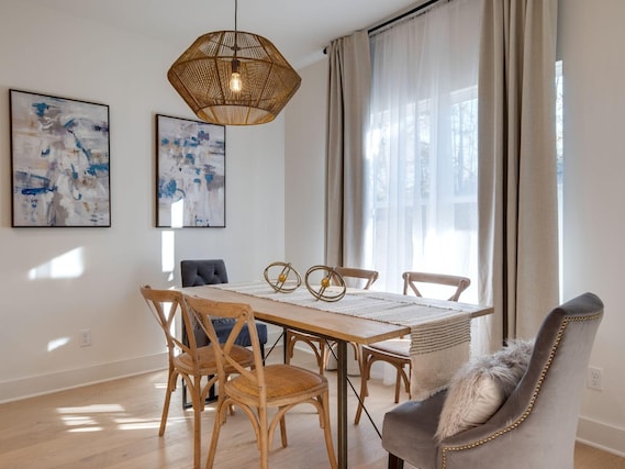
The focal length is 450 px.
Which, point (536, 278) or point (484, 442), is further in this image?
point (536, 278)

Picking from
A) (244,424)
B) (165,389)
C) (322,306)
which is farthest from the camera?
(165,389)

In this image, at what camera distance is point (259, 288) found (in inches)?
110

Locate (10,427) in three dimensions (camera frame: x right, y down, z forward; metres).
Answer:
(-1.75, 1.12, 2.55)

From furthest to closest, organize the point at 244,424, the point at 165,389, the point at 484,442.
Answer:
1. the point at 165,389
2. the point at 244,424
3. the point at 484,442

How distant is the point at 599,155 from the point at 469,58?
3.46 feet

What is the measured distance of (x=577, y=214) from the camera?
2441mm

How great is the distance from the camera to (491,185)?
272cm

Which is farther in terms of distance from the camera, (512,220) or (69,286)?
(69,286)

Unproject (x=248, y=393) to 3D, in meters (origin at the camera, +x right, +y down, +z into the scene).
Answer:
(-0.27, 0.67, 1.88)

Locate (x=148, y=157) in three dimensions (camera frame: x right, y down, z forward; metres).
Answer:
(-1.34, -0.63, 3.63)

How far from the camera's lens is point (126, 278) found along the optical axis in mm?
3530

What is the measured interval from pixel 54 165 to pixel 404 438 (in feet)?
9.61

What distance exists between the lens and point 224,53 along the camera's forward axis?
2192 millimetres

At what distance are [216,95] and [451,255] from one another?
1.86m

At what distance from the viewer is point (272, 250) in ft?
14.8

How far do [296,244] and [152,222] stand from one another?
138 centimetres

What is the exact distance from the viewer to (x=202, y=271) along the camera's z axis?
11.6ft

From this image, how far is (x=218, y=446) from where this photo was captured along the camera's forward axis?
2352 millimetres

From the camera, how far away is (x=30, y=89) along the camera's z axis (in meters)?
3.05

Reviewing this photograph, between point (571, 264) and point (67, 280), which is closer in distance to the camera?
point (571, 264)

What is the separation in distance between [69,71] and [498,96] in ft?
9.65

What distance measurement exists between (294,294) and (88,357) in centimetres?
186
